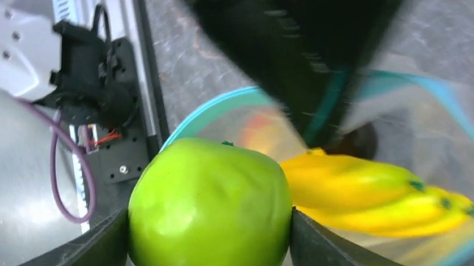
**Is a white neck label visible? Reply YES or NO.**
NO

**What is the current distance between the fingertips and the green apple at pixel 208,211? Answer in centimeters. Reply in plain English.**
Distance from the claw tips to the green apple at pixel 208,211 is estimated at 3.0 centimetres.

